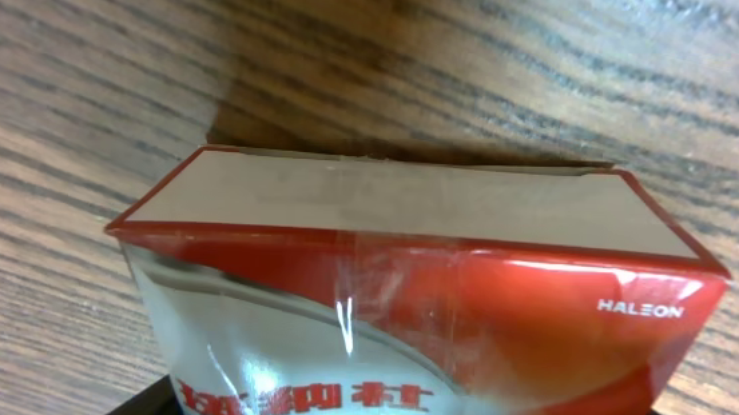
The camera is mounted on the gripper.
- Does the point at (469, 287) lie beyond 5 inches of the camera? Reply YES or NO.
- NO
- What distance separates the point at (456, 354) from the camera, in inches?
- around 2.2 inches
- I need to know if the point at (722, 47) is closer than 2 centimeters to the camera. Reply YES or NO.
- NO
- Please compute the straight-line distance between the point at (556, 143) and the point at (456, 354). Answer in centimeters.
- around 3.7 centimeters
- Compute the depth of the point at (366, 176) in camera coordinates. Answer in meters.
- around 0.066 meters
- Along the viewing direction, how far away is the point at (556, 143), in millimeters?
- around 68 millimeters
